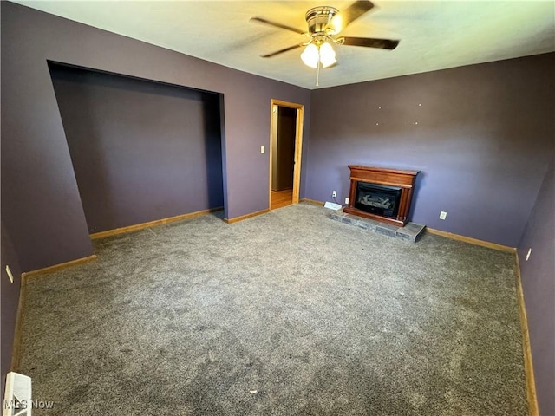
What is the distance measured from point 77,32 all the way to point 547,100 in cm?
487

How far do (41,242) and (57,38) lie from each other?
1877mm

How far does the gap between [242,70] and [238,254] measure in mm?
2669

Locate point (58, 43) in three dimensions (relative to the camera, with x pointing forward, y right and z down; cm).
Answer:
(203, -193, -145)

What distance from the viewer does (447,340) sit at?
1665mm

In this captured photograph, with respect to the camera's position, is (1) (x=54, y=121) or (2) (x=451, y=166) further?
(2) (x=451, y=166)

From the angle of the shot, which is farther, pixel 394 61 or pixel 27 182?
pixel 394 61

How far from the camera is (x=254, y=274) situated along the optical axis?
2430 mm

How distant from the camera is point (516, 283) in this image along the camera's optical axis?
7.64 feet

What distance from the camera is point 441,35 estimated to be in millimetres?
2152

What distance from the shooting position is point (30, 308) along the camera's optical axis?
6.18 feet

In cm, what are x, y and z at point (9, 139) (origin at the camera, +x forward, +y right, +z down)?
(197, -228, -58)

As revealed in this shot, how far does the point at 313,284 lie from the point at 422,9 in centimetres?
242

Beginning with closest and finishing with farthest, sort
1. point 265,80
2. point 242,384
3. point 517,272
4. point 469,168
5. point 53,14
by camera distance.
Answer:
1. point 242,384
2. point 53,14
3. point 517,272
4. point 469,168
5. point 265,80

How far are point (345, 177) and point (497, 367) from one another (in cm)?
344

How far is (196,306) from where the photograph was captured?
1.96m

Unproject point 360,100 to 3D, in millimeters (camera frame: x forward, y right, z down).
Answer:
(4020, 1444, -1868)

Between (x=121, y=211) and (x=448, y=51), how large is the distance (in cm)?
457

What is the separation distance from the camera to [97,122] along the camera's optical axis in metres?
2.93

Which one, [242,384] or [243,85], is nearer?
[242,384]

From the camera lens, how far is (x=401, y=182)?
3484 millimetres

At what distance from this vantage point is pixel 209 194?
169 inches

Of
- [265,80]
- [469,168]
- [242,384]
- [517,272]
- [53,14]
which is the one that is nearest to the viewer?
[242,384]
